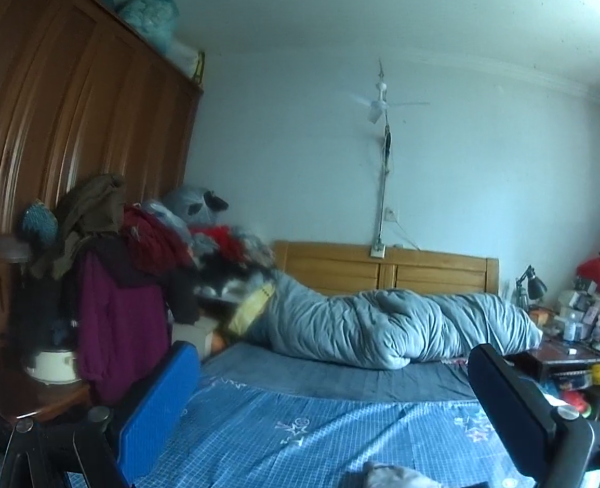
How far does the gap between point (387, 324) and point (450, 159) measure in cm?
118.0

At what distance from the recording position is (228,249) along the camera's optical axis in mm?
1869

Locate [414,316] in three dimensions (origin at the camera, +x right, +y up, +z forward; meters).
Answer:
(0.487, -0.308, 1.282)

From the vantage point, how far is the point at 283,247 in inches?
78.65

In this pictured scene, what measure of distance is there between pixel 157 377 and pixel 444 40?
7.385 feet

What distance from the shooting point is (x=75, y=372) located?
33.07 inches

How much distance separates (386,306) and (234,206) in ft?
4.021

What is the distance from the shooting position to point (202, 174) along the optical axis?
7.157 feet

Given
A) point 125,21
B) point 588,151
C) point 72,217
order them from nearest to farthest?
point 72,217 < point 125,21 < point 588,151

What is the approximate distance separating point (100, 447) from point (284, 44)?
2.394 m

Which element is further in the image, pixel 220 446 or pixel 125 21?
pixel 125 21

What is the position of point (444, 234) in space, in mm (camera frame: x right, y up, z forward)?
(871, 60, 1796)

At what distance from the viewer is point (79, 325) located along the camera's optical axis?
866 mm

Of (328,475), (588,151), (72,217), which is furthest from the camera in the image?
(588,151)

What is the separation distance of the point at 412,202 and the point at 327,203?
0.522 metres

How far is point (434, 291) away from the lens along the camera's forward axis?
5.781ft

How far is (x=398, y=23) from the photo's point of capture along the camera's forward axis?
5.104 ft

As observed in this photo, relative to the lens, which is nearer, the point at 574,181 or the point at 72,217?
the point at 72,217

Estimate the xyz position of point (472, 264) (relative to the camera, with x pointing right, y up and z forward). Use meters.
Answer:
(1.034, -0.116, 1.729)

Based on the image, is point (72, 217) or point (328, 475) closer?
point (328, 475)

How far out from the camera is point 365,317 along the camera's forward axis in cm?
133.9

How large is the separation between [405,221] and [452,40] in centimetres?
125.8

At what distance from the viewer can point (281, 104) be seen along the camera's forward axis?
6.813ft
